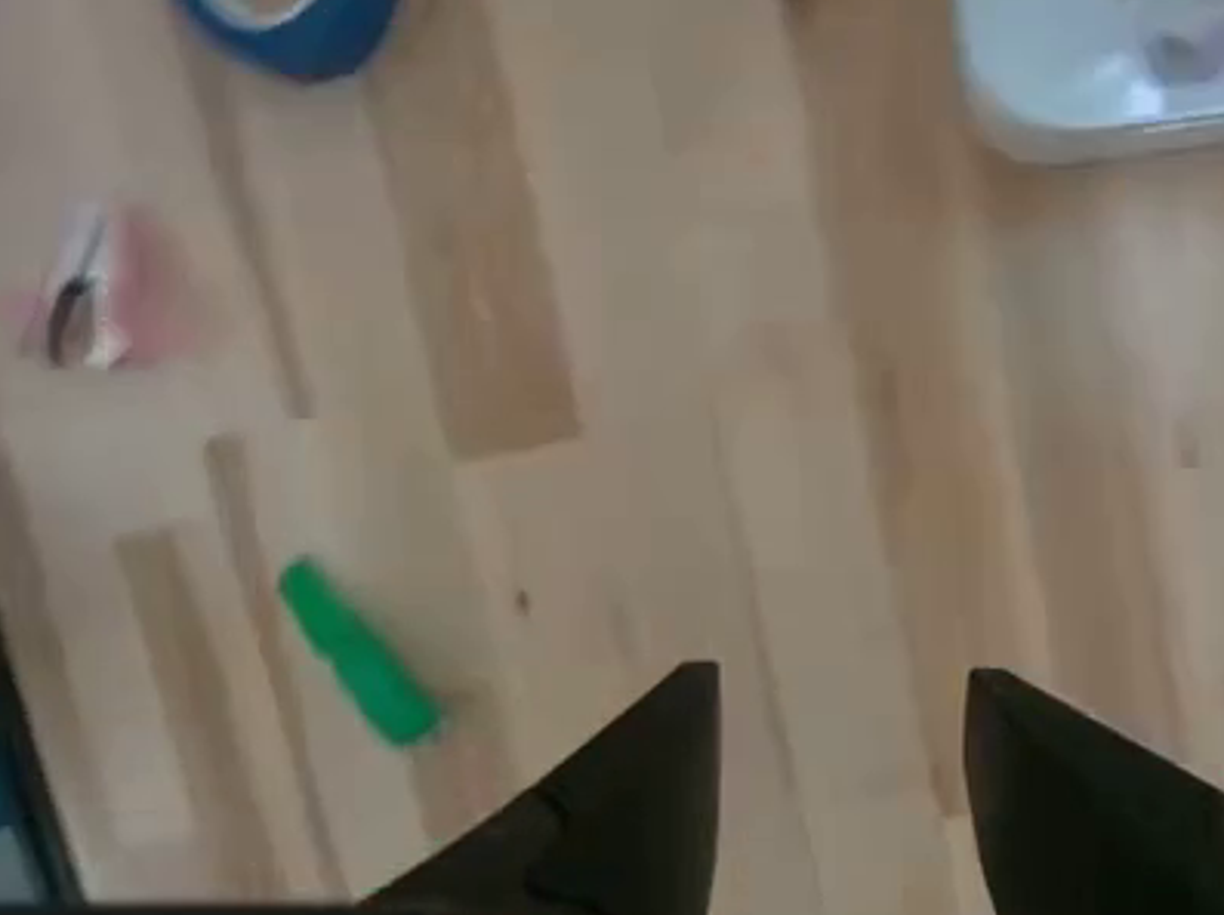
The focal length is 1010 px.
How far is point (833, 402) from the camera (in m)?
0.32
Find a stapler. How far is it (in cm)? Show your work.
Pixel: (359, 654)
Opposite edges: (285, 571), (426, 738)
Span in pixels = sqrt((426 - 285)^2 + (738 - 571)^2) = 219 px
True span: about 7.6 cm
Depth = focal length * true span / span in pixels = 1010 * 7.6 / 219 = 35.1 cm
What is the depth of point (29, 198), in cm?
33.8
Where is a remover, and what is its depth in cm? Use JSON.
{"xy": [87, 275], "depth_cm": 33.2}
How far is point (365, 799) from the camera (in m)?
0.36
